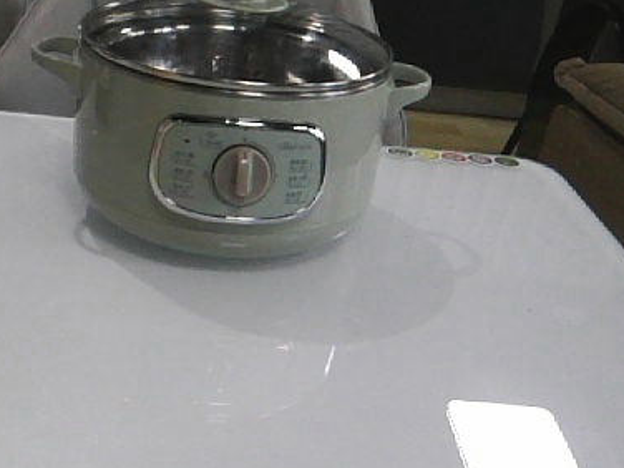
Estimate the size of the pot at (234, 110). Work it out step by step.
Physical span ≈ 25.4 cm
Edge pixels: (83, 20), (362, 208)
Span in the image = √((362 − 83)² + (208 − 20)²) = 336 px
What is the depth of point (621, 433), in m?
0.492
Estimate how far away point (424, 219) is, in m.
0.727
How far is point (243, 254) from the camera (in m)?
0.597
